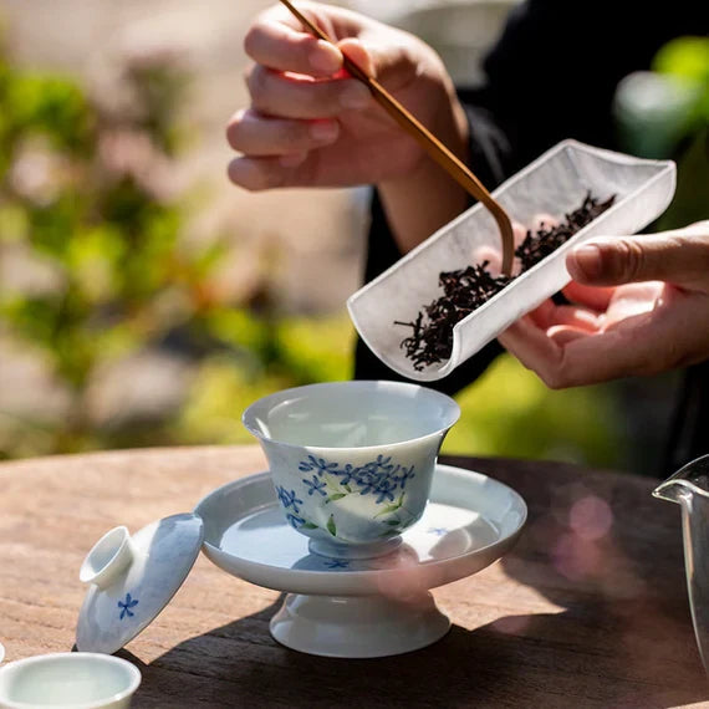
Of the gaiwan lid @ (134, 580) and the pile of tea leaves @ (484, 285), which has the smaller depth? the gaiwan lid
What distance separates the white gaiwan bowl @ (352, 459) from the camera? 650 millimetres
how about the saucer stem base @ (357, 625), is it farther than 300 millimetres from the camera yes
From the camera, how far is the white porcelain tea tray @ (362, 585)? 638 millimetres
Of the point at (35, 503) and the point at (486, 320), which lies nearer to the camera? the point at (486, 320)
Which of these two is further from the camera: the point at (309, 488), the point at (529, 551)? the point at (529, 551)
Work out how far the gaiwan lid @ (134, 580) is from the saucer stem base @ (357, 625). 93 millimetres
How far are the white porcelain tea tray @ (362, 585) and the point at (309, 488) from each other? 47 millimetres
